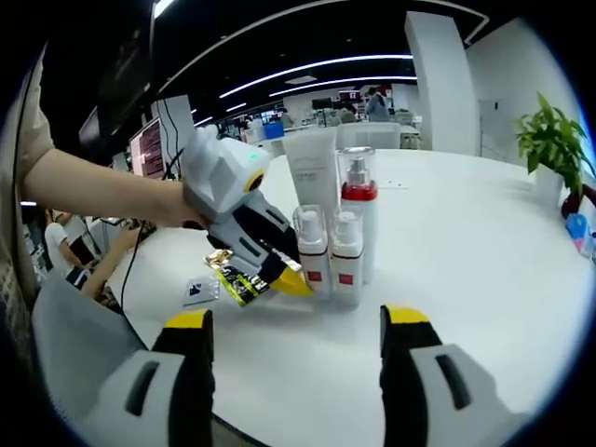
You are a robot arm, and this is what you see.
the surface at <191, 99> observed depth: 400 centimetres.
camera depth of the surface at <291, 274>: 20 centimetres.
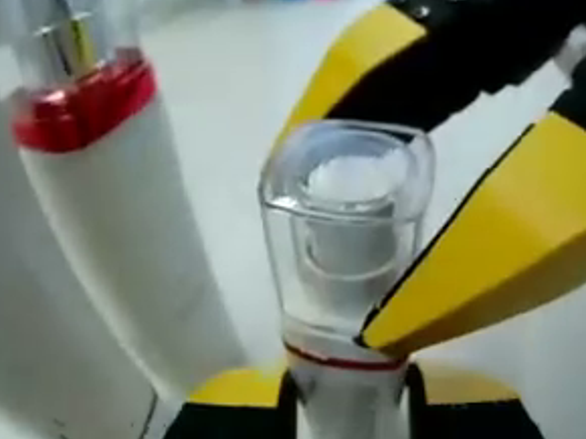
the surface at <328, 225> observed depth: 7 centimetres.
camera depth of the surface at <69, 395>: 9 centimetres.
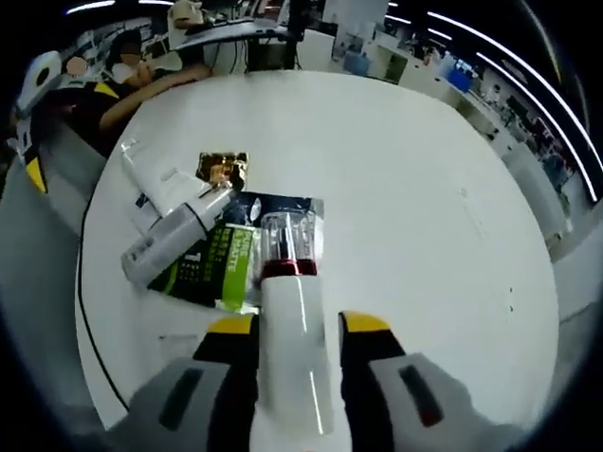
the surface at <158, 193> observed depth: 17 centimetres.
camera depth of the surface at <242, 214>: 18 centimetres.
